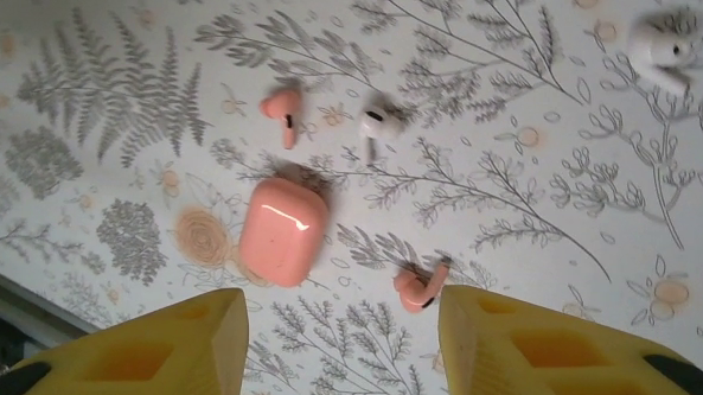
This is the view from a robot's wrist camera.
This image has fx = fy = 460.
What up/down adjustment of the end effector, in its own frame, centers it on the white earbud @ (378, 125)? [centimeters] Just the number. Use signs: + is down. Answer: 2.1
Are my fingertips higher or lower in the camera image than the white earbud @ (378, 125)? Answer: lower
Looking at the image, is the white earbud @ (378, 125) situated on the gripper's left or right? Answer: right
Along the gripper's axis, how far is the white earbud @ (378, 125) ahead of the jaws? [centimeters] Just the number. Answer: 13.5
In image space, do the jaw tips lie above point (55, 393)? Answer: yes
